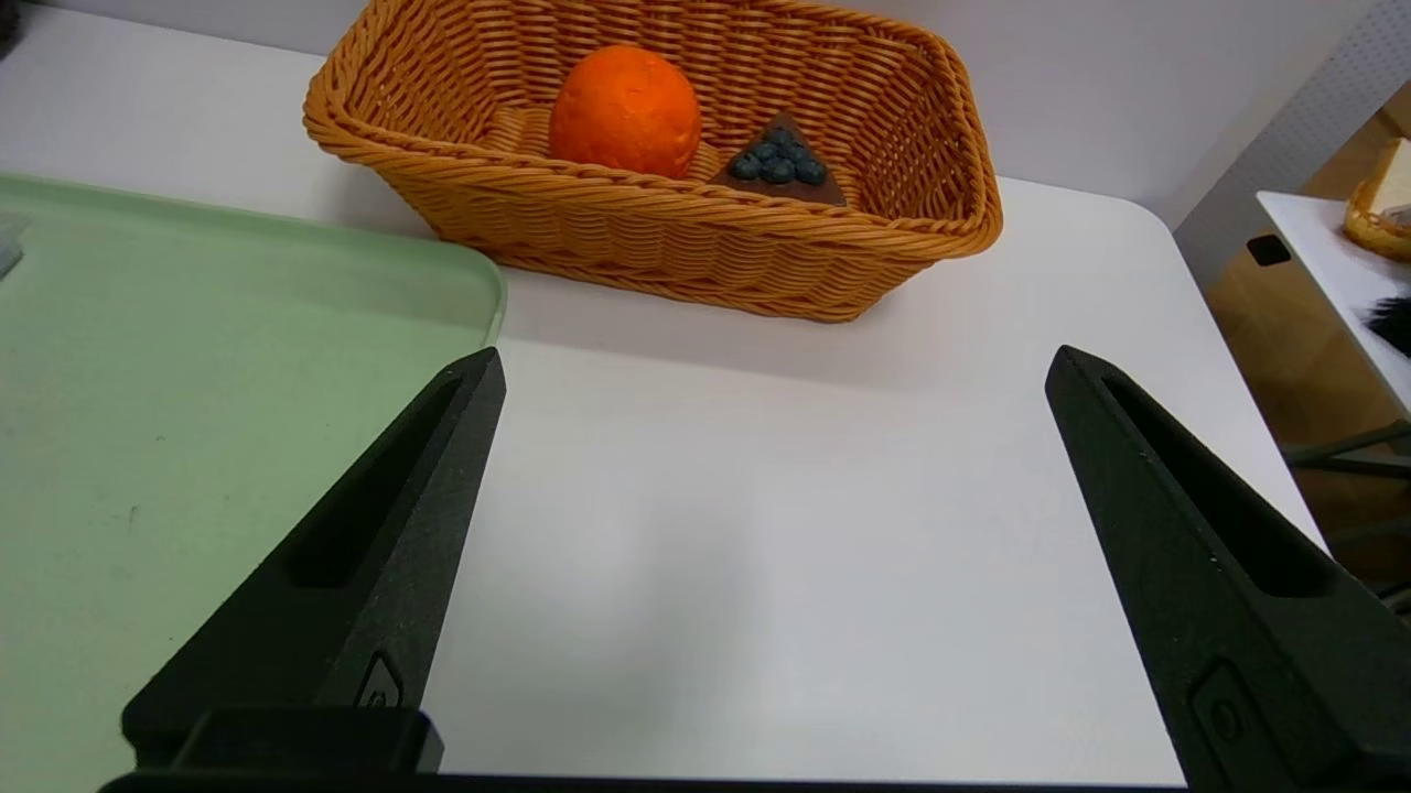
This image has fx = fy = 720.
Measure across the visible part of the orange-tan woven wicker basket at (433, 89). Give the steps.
Real size ≈ 29.6 cm
Opposite edges: (315, 76), (998, 195)
Size in pixels = √((998 - 315)² + (195 - 76)²) = 693 px
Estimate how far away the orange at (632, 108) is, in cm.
34.5
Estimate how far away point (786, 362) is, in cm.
36.2
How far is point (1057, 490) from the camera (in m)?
0.338
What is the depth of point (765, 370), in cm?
35.6
